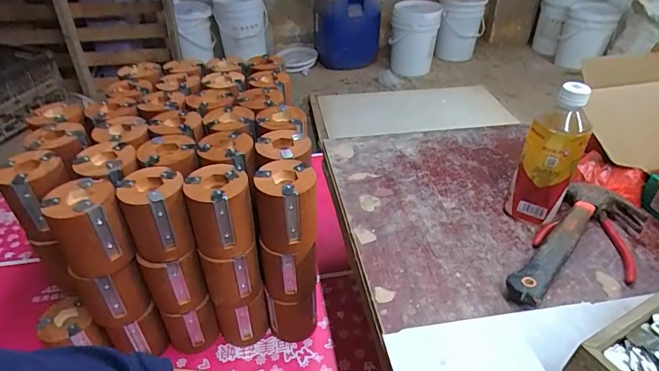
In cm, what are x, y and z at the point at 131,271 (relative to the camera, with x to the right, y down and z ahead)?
(-26.9, 11.8, 56.6)

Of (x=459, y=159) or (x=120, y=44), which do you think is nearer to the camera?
(x=459, y=159)

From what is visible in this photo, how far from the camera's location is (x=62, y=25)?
7.691 feet

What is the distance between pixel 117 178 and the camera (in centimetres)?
55.0

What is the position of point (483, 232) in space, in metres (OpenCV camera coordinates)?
(0.202, 0.062, 0.546)

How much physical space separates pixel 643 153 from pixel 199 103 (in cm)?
72.0

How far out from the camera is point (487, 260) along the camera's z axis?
1.667ft

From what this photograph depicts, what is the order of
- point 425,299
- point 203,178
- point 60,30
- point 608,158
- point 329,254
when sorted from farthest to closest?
point 60,30
point 329,254
point 608,158
point 203,178
point 425,299

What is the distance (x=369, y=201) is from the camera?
59.4 centimetres

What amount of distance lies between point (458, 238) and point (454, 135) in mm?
275

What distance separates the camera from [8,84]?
2.06m

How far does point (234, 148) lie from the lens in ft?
1.94

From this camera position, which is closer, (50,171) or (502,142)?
(50,171)

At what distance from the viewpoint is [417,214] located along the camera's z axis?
0.57 meters

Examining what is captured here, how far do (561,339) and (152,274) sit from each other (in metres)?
0.49

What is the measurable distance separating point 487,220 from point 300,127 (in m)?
0.30

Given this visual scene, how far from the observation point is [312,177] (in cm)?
53.0

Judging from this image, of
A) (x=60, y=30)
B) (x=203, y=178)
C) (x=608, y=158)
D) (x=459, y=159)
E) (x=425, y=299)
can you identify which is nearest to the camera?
(x=425, y=299)

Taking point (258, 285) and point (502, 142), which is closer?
point (258, 285)

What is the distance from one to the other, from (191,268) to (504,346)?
40.4cm

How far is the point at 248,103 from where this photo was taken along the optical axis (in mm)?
711

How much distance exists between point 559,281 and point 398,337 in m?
0.22

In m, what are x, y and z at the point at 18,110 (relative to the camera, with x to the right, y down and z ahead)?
(-1.592, -0.386, 2.131)
